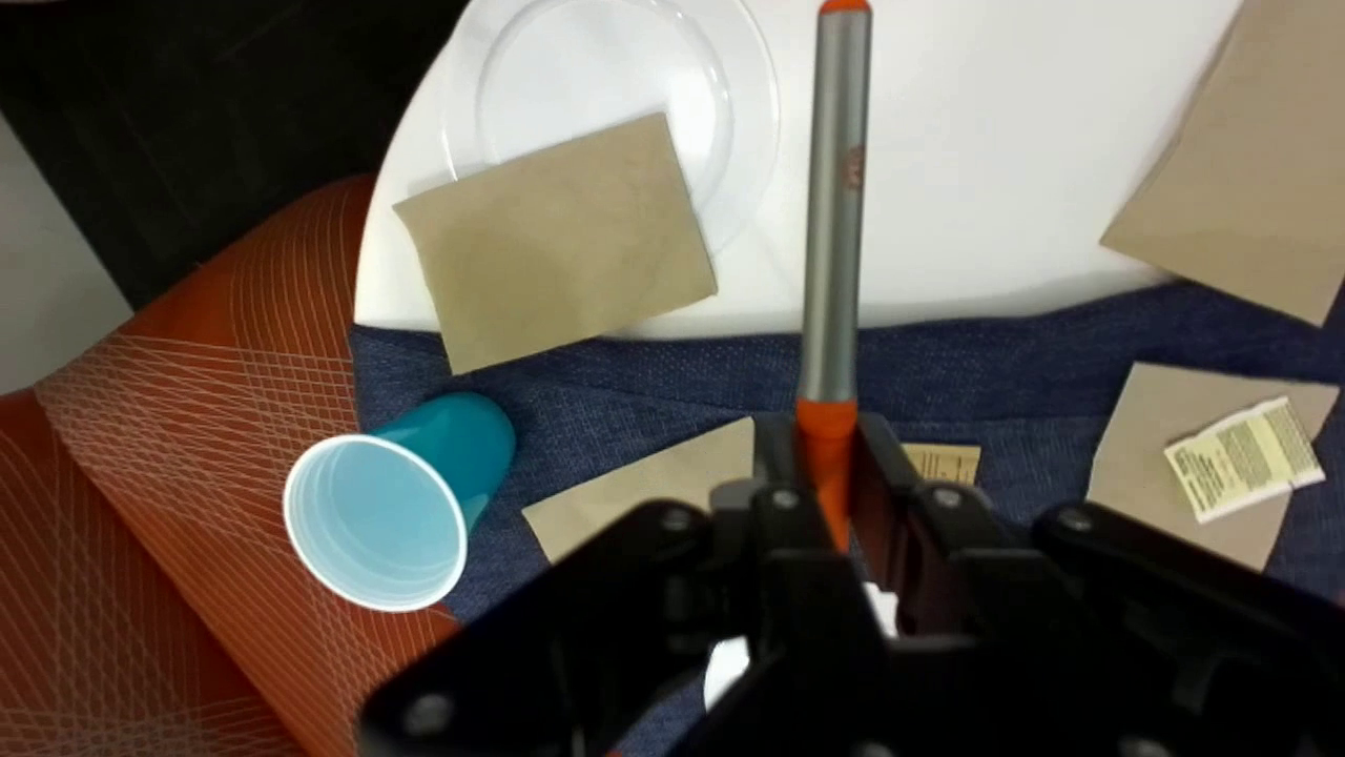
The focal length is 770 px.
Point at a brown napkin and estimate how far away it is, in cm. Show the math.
Location: (558, 238)
Endpoints: (428, 288), (689, 204)
Size in pixels = √((689 - 428)² + (288 - 204)²) = 274 px
Actual size ≈ 15.9 cm
Distance = focal length · actual size / size in pixels = 770 · 15.9 / 274 = 44.7 cm
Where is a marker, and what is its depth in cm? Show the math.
Location: (828, 408)
Endpoints: (805, 273), (858, 275)
Size in pixels = √((858 - 805)² + (275 - 273)²) = 53 px
Actual size ≈ 1.1 cm
Distance = focal length · actual size / size in pixels = 770 · 1.1 / 53 = 16.0 cm
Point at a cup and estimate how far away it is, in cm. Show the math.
Location: (390, 490)
Endpoints: (296, 552), (504, 476)
Size in pixels = √((504 - 296)² + (552 - 476)²) = 221 px
Actual size ≈ 11.1 cm
Distance = focal length · actual size / size in pixels = 770 · 11.1 / 221 = 38.7 cm
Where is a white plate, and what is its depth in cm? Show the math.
Location: (567, 66)
Endpoints: (441, 126), (778, 126)
Size in pixels = 778 - 441 = 337 px
Actual size ≈ 18.2 cm
Distance = focal length · actual size / size in pixels = 770 · 18.2 / 337 = 41.6 cm
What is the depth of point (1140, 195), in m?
0.378
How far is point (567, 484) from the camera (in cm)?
48.1
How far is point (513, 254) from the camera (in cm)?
43.1
